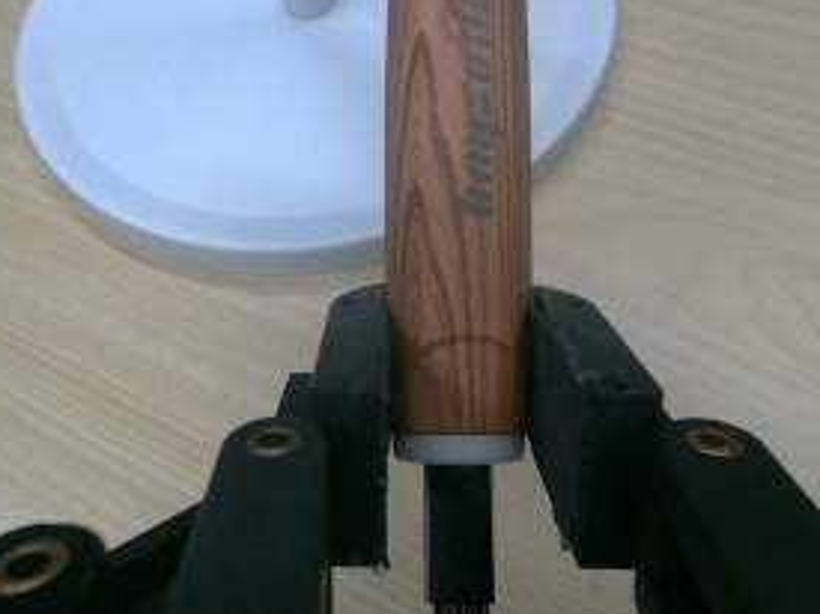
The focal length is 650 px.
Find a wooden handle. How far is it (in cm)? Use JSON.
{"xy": [457, 90], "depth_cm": 8.4}
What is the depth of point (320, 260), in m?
0.184
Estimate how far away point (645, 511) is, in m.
0.073
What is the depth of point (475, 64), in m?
0.084
